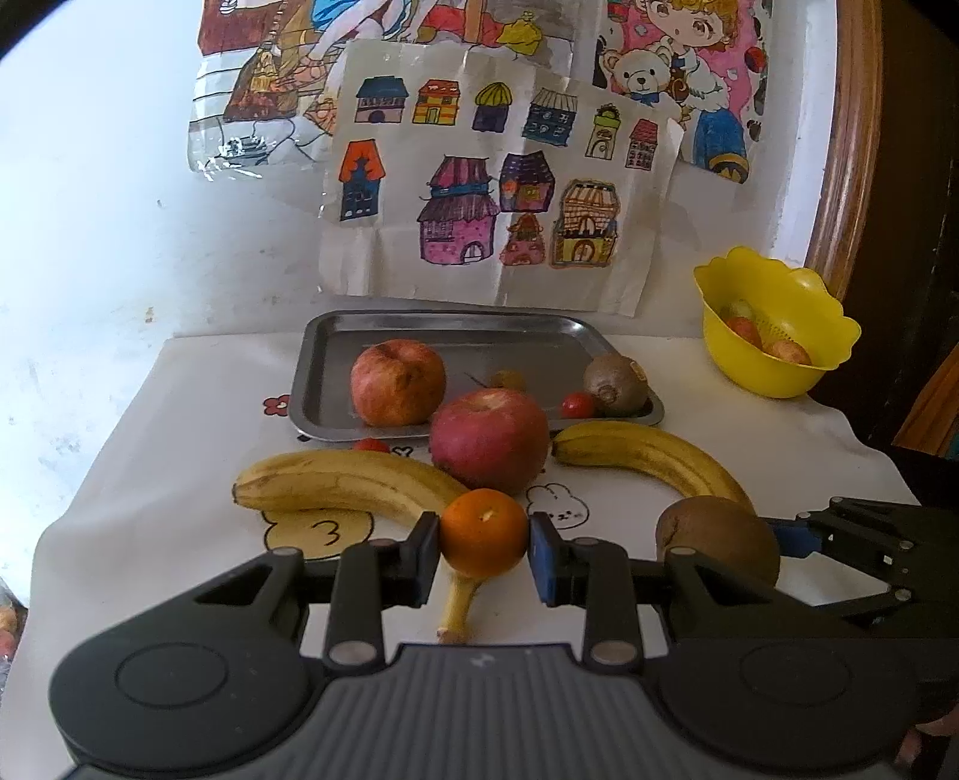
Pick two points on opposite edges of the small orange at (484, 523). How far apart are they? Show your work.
True size ~ 3.1 cm
Endpoints: (484, 488), (484, 578)
Size in the image = 578 - 488 = 90 px
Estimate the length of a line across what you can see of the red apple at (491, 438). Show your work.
True size ~ 6.9 cm
Endpoints: (430, 430), (549, 447)
Size in the image = sqrt((549 - 430)**2 + (447 - 430)**2) = 120 px
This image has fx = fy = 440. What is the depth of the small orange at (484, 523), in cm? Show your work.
Distance = focal length * true size / size in the image = 440 * 3.1 / 90 = 15.2 cm
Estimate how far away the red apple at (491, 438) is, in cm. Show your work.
Distance = focal length * true size / size in the image = 440 * 6.9 / 120 = 25.3 cm
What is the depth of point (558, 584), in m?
0.101
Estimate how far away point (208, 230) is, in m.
0.351
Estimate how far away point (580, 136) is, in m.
0.391
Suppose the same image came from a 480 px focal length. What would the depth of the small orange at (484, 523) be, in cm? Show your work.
Distance = focal length * true size / size in the image = 480 * 3.1 / 90 = 16.5 cm
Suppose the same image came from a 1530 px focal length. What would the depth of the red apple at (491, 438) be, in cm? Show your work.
Distance = focal length * true size / size in the image = 1530 * 6.9 / 120 = 88.0 cm
